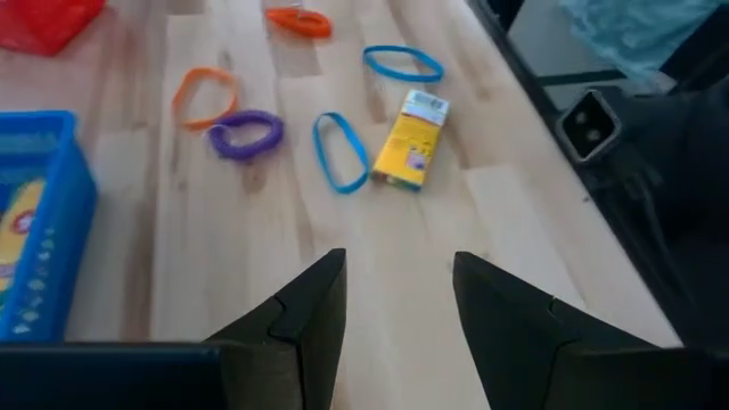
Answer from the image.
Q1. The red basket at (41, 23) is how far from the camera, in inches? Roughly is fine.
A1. I'd say 11 in.

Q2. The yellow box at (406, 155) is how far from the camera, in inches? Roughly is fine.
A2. I'd say 11 in.

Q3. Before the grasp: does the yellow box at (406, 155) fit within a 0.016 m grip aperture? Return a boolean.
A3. false

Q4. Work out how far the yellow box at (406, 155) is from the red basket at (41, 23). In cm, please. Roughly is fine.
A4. It comes to 30 cm.

